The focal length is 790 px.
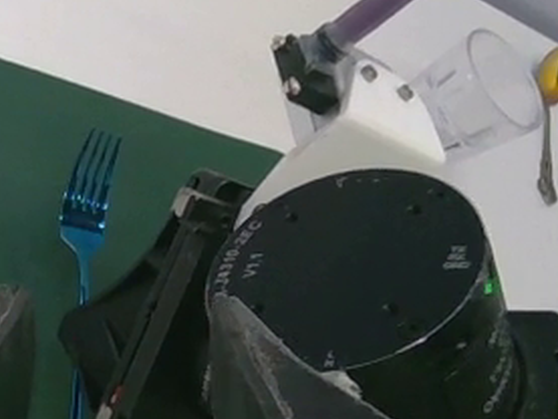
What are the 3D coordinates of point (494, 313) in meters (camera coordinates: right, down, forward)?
(0.042, 0.021, 0.166)

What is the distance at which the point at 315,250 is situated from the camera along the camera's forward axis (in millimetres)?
180

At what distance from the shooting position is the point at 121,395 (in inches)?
10.10

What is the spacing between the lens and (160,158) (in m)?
0.460

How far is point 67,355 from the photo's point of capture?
365 millimetres

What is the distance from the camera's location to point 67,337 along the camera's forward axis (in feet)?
1.087

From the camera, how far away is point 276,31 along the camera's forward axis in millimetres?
594

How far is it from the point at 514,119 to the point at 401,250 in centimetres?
43.5

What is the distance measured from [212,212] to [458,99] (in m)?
0.368

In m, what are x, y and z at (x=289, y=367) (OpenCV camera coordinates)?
(0.001, 0.021, 0.108)

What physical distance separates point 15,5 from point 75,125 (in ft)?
0.265

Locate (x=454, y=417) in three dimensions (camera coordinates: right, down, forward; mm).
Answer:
(34, 42, 166)

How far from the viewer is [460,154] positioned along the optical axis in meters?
0.623

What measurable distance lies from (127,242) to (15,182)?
69 mm

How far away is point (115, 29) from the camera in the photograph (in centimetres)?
48.1

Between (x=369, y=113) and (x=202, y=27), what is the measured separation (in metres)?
0.311

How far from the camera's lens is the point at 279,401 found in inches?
3.72

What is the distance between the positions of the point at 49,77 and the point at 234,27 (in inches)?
6.81
